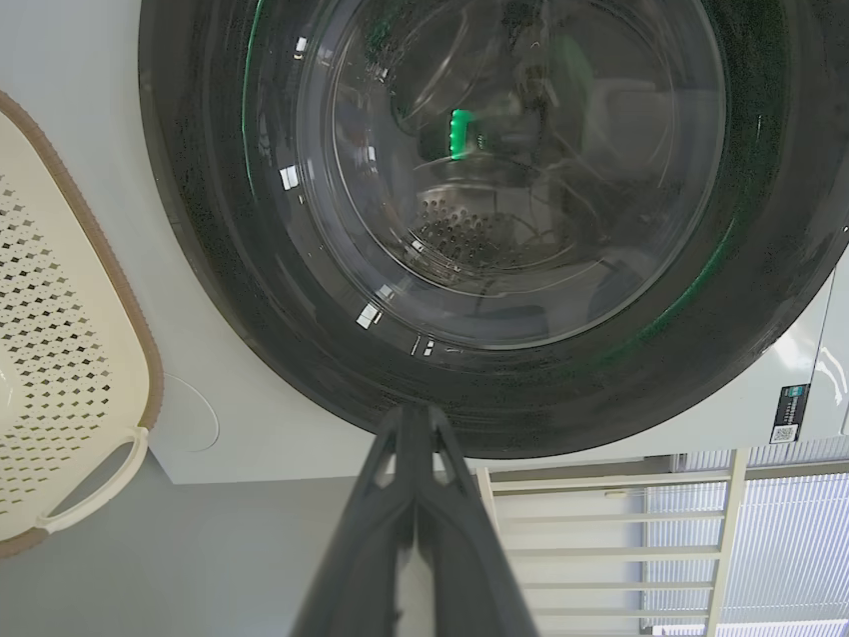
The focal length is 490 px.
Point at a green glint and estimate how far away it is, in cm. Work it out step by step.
Location: (461, 115)
Opposite edges: (454, 159), (463, 110)
Span in pixels = sqrt((463 - 454)^2 + (159 - 110)^2) = 50 px
Actual span: about 3.4 cm
Depth = focal length * actual span / span in pixels = 490 * 3.4 / 50 = 33.3 cm
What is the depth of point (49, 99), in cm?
34.9
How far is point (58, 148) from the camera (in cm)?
36.7
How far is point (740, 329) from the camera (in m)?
0.317
